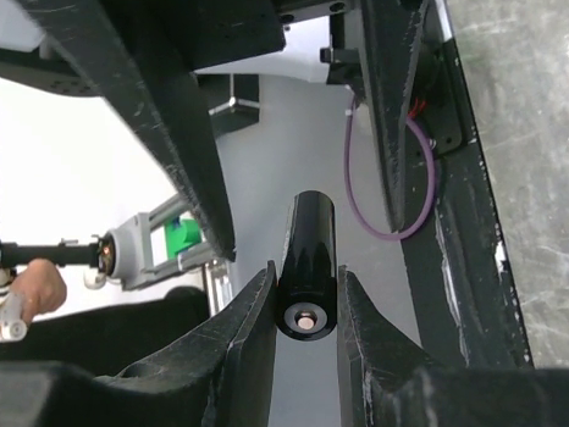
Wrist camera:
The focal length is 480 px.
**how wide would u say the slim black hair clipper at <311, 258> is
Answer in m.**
0.016m

